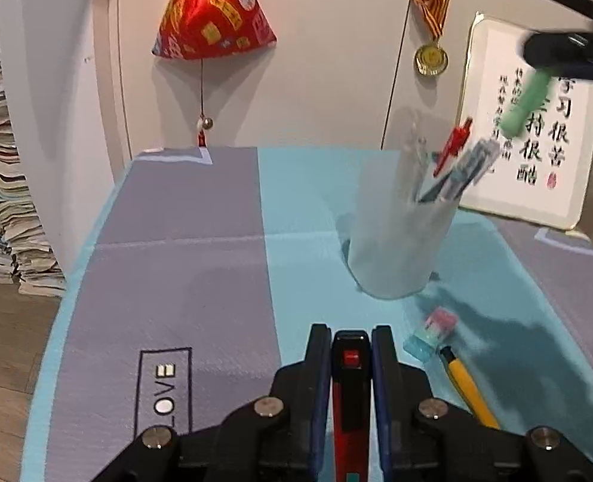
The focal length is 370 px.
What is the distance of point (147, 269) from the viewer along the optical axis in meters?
0.297

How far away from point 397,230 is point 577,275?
24.8 cm

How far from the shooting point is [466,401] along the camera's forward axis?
0.683 ft

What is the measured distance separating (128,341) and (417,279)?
0.227m

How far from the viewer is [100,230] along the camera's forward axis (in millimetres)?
332

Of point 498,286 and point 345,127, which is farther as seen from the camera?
point 345,127

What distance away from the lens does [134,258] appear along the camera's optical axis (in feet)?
1.004

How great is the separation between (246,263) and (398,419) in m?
0.247

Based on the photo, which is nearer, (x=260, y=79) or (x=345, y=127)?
(x=260, y=79)

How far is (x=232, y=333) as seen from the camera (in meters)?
0.255

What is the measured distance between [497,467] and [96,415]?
231 millimetres

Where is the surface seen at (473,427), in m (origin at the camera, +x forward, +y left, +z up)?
(0.066, -0.037, -0.041)

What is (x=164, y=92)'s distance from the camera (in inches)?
24.14

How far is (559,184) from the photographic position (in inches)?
14.11

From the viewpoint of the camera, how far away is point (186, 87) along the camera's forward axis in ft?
2.009

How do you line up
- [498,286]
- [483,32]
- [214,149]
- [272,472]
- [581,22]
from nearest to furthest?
[272,472], [498,286], [483,32], [214,149], [581,22]

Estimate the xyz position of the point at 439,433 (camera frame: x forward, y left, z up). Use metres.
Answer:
(0.067, -0.029, -0.042)
